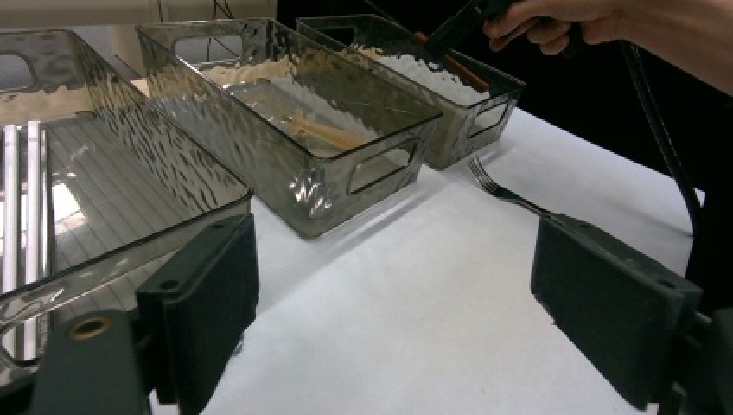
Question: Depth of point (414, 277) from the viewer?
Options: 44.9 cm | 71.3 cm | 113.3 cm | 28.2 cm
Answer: 28.2 cm

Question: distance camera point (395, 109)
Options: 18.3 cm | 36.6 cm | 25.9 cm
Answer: 36.6 cm

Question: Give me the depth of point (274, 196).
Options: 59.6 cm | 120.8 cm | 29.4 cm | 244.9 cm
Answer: 29.4 cm

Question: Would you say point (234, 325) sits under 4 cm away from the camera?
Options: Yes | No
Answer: No

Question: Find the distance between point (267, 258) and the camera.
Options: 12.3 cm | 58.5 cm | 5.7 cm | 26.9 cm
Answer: 26.9 cm

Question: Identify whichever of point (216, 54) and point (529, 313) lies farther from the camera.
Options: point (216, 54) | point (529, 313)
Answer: point (216, 54)

